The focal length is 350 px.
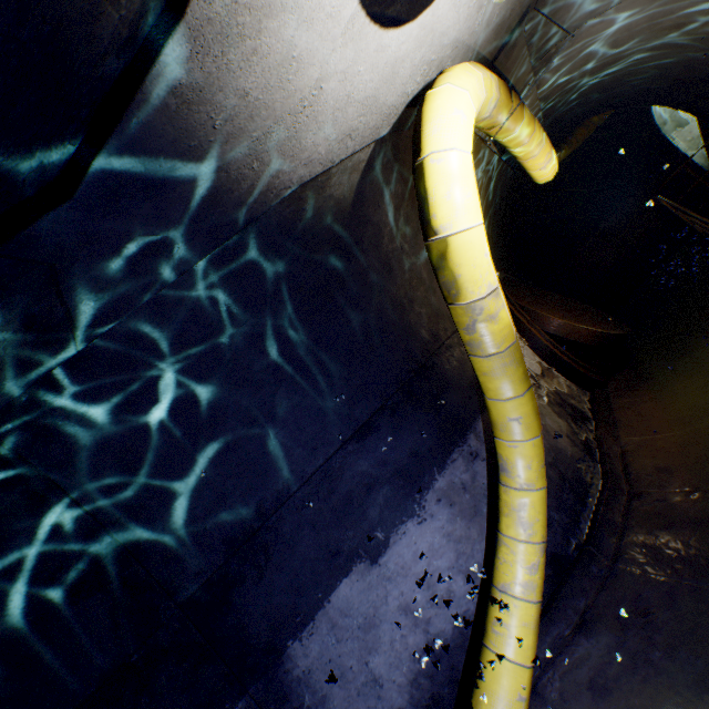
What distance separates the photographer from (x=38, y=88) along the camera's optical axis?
1182mm

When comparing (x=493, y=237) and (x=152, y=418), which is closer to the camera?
(x=152, y=418)

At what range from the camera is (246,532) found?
3.41 metres

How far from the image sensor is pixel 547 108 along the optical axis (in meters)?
6.09

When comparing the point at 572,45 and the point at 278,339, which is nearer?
the point at 278,339

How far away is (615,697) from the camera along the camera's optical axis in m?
2.87

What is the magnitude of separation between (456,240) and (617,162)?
1286 centimetres

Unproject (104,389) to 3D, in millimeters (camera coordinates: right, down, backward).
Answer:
(-1782, 249, -2529)

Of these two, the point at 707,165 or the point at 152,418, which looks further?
the point at 707,165

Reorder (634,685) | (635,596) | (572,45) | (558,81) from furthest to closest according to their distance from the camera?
1. (558,81)
2. (572,45)
3. (635,596)
4. (634,685)

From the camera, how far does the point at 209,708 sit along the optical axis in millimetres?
3016

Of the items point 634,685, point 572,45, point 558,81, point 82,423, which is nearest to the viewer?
point 82,423

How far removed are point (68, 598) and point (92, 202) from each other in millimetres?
3086

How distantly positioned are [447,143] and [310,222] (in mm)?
1189

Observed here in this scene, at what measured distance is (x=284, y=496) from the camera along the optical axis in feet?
11.6

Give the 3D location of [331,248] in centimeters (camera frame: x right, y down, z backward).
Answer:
(-21, -97, -326)

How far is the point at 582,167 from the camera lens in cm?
1138

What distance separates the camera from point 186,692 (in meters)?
3.01

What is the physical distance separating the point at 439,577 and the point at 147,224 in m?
2.29

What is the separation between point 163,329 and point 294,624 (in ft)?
9.60

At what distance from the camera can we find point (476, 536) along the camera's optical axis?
3633 millimetres

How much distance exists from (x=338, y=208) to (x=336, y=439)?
223 cm

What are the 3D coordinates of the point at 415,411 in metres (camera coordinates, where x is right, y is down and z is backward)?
(0.68, 0.63, -3.90)
